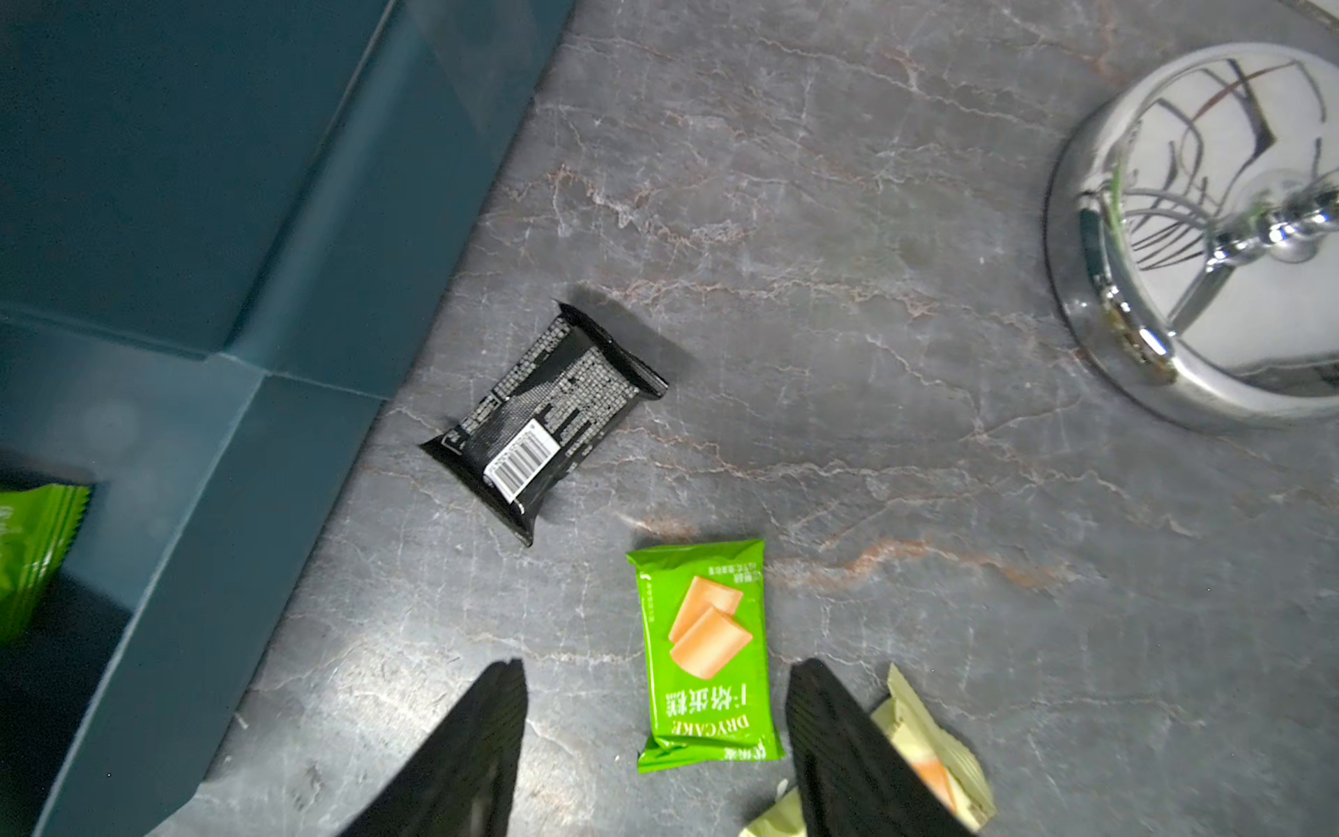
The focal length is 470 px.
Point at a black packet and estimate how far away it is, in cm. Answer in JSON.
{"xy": [579, 381], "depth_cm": 17.1}
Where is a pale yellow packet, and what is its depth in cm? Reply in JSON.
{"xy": [932, 751], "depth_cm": 16.5}
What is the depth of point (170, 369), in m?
0.180
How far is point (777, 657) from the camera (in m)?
0.183
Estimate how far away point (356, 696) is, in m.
0.177
